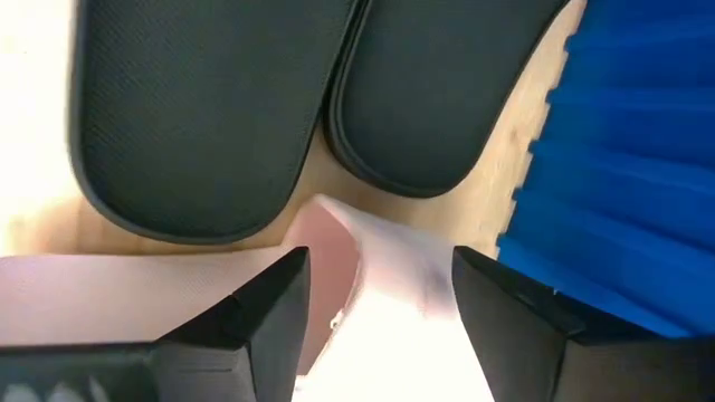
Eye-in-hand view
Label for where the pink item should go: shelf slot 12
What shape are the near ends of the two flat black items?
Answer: Rounded
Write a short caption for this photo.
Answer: Gripper at a pale pink item beside black soles
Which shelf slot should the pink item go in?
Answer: The pink item should go in shelf slot 12.
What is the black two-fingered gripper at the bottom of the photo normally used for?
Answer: It is used for grasping and holding objects so they can be moved.
